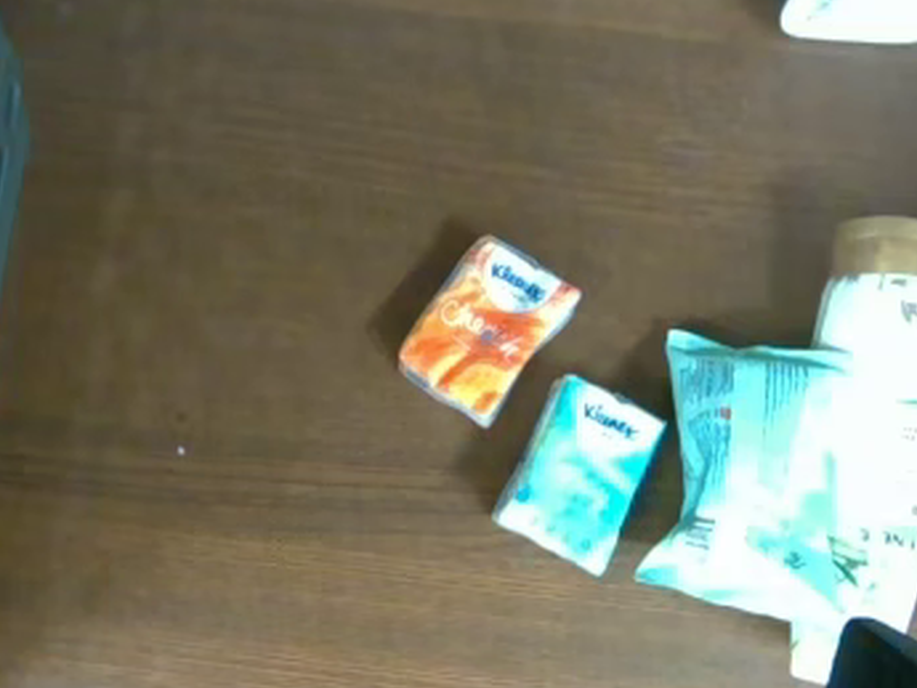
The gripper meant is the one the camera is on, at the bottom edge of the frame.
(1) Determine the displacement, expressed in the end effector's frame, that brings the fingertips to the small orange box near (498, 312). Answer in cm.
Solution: It's 4.0 centimetres right, 7.9 centimetres down and 29.6 centimetres forward in the gripper's frame.
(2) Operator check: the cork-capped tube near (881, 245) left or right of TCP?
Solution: Should be right.
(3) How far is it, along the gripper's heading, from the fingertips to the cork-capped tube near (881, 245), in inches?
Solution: 12.0 inches in the pointing direction.
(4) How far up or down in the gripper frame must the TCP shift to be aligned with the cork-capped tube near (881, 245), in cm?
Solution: It's 4.9 centimetres down.
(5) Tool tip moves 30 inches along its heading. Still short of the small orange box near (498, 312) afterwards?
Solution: no
